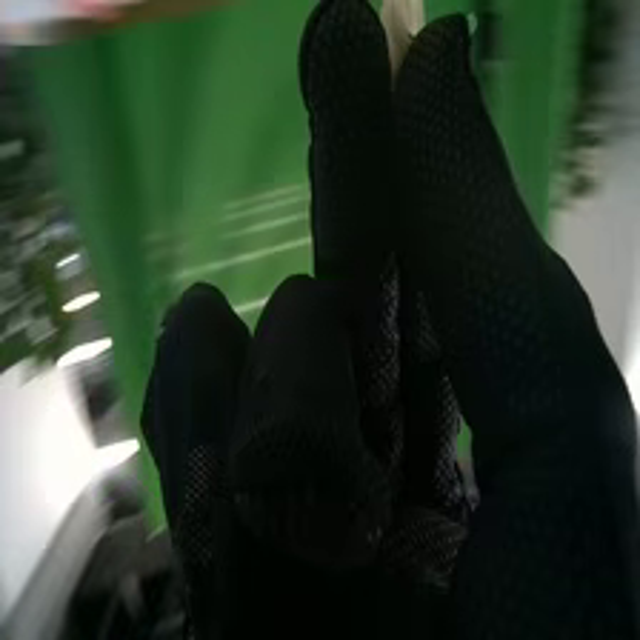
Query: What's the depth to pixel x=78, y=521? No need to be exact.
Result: From the look of it, pixel x=78, y=521 is 342 cm from the camera.
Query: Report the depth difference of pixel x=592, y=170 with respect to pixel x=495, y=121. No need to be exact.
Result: Along the viewing axis, pixel x=592, y=170 lies beyond pixel x=495, y=121 by 122 cm.
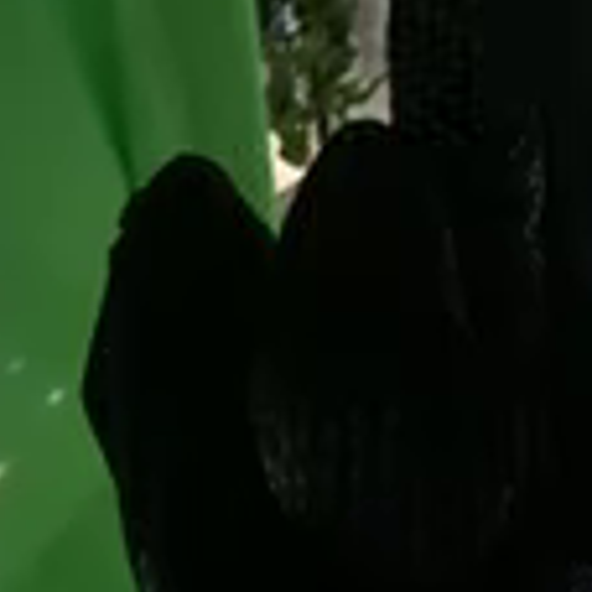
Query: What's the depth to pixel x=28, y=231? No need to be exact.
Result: From the look of it, pixel x=28, y=231 is 125 cm from the camera.
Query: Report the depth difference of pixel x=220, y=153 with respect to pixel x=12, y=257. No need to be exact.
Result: Along the viewing axis, pixel x=220, y=153 lies beyond pixel x=12, y=257 by 19 cm.
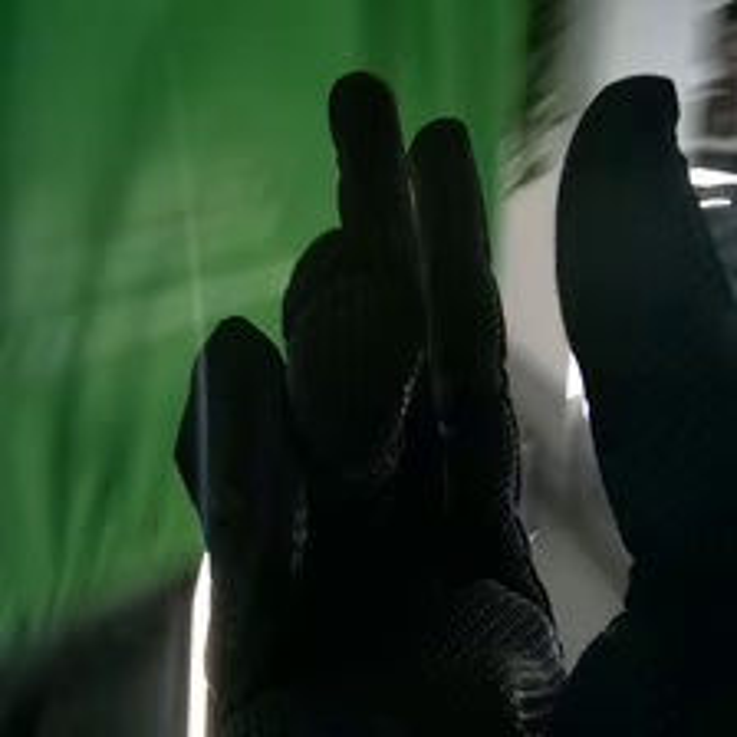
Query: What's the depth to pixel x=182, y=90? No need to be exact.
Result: From the look of it, pixel x=182, y=90 is 102 cm from the camera.
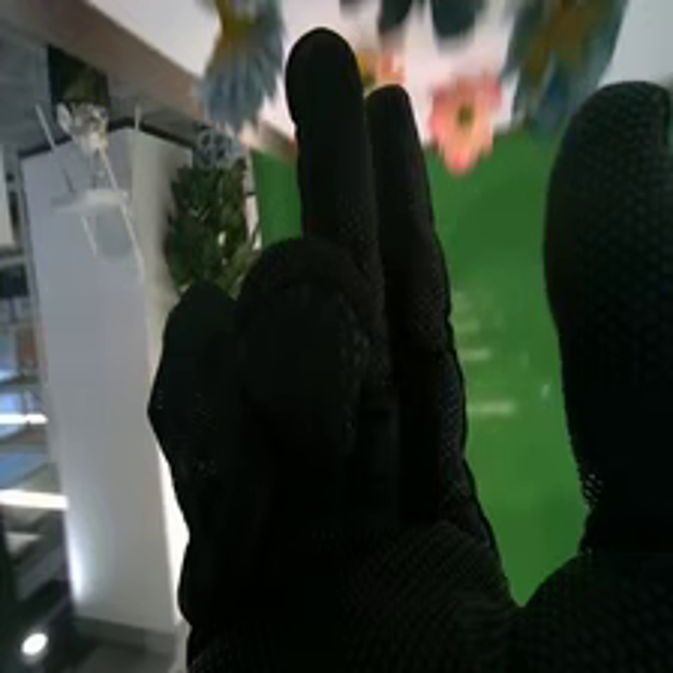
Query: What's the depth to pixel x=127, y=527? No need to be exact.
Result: From the look of it, pixel x=127, y=527 is 309 cm from the camera.
